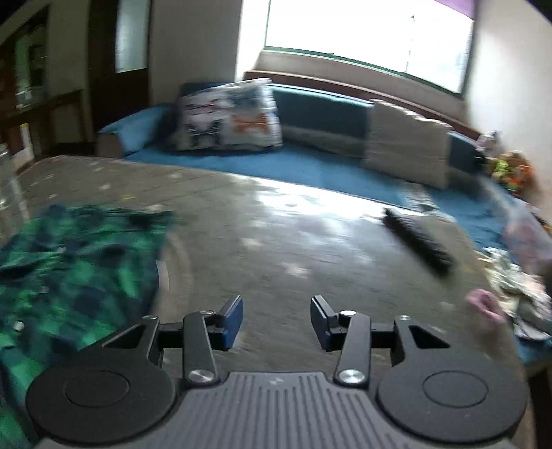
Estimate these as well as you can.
- Which object lies further away from the lens, the bench seat at pixel [311, 166] or the remote control at pixel [417, 242]?
- the bench seat
- How far off is the spot at [238, 235] from whoever took this picture?
- That's 0.35 metres.
- As seen in the photo, which lies farther from the camera: the spot at [99, 222] or the spot at [442, 64]?
- The farther one is the spot at [442, 64].
- How far does the camera sit from the spot at [428, 79]?
- Estimated at 1.81 metres.
- Compute the depth of the spot at [305, 112] in camera coordinates.
- I'd say 1.55 metres.
- Seen from the camera, which is farther off, the spot at [75, 143] or the spot at [330, 299]?
- The spot at [75, 143] is deeper.
- The remote control at pixel [417, 242] is how far from the bench seat at pixel [311, 166]?
- Close to 1.11 metres.
